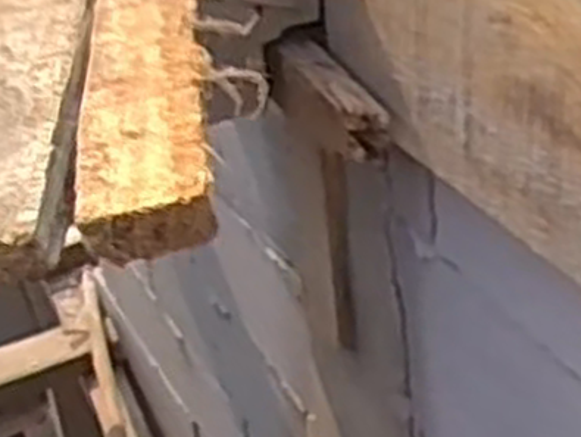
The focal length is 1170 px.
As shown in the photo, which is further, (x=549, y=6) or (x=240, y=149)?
(x=240, y=149)

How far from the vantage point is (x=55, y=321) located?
2.24m

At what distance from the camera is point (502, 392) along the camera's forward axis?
88.2 cm

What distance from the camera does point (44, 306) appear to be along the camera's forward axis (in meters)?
2.22

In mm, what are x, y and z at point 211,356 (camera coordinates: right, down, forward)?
(-112, 195, 1642)

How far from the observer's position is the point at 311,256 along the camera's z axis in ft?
3.72

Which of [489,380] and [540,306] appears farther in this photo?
[489,380]

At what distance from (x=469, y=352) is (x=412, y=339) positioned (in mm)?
103

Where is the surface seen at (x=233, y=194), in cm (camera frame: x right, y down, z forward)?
(-6.3, -2.5, 127.9)

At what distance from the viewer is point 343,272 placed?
1.08 m

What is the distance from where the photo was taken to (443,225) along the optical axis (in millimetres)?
875

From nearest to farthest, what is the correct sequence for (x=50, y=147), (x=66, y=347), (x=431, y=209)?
1. (x=50, y=147)
2. (x=431, y=209)
3. (x=66, y=347)

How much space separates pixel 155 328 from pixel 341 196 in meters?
1.02

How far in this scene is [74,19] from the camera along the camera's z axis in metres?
0.42

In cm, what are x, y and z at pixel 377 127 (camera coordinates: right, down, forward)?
(6.2, -6.5, 84.7)

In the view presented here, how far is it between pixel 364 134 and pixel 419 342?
22.4cm

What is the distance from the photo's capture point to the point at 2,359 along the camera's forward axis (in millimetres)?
2171

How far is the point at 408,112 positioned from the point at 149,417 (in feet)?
4.54

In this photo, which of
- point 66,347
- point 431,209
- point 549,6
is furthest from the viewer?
point 66,347

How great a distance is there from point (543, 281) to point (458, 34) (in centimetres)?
17.1

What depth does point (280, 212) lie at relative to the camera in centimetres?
117.9

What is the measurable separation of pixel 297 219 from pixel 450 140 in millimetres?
372

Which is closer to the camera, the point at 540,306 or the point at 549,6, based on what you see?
the point at 549,6
